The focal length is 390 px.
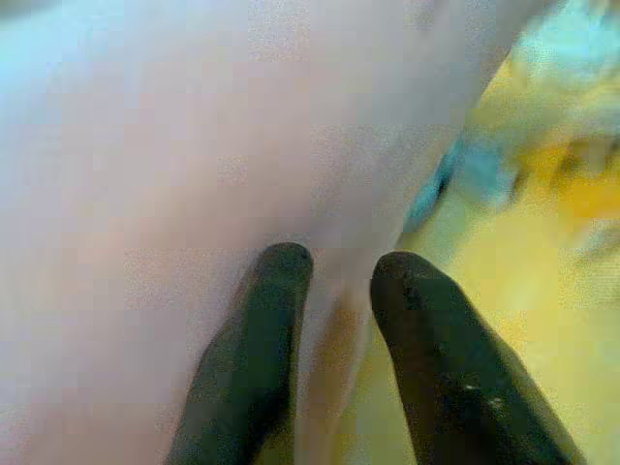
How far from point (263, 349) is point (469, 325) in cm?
3.5

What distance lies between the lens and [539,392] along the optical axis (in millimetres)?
60

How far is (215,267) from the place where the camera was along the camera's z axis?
90 millimetres

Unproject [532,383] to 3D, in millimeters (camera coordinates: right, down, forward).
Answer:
(35, 24, 61)

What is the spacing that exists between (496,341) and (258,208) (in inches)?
2.32

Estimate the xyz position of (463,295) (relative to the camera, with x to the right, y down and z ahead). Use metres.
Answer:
(0.030, 0.013, 0.077)

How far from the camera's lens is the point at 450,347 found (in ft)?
0.206

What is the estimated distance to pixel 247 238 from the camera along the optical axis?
0.313ft

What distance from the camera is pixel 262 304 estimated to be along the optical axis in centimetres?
7.0

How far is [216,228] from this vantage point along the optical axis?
0.297 feet

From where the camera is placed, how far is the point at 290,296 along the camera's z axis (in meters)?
0.077

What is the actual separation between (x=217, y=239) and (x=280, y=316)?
29mm

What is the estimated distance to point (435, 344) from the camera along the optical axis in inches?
2.53

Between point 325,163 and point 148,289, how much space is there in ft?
0.182

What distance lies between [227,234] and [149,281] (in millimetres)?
20

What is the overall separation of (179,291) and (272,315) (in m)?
0.027

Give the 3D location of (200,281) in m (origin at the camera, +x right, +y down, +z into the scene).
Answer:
(-0.024, 0.012, 0.088)

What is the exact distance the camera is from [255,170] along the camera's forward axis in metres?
0.096
